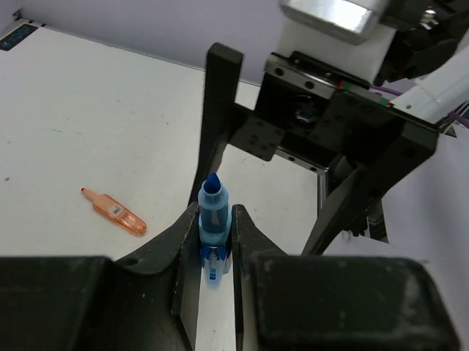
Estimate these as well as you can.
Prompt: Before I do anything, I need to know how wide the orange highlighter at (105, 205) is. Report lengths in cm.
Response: 2.6 centimeters

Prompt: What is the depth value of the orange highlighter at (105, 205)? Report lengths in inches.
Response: 16.3 inches

